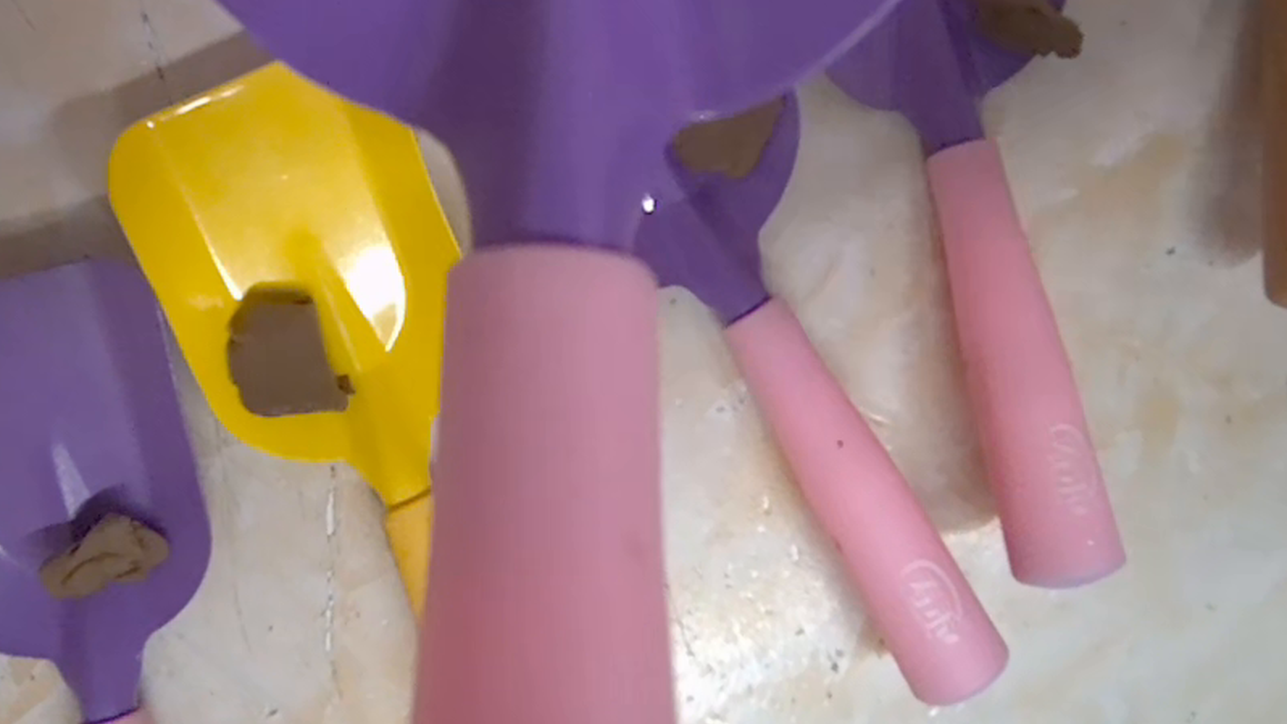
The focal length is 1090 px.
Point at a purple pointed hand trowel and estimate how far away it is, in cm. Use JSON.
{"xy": [4, 387], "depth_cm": 25.0}
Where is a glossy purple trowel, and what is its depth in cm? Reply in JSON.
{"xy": [702, 226], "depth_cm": 27.4}
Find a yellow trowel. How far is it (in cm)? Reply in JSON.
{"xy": [273, 192], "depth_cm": 25.6}
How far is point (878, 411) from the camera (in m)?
0.288
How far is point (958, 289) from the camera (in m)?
0.274
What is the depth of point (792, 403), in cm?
26.9
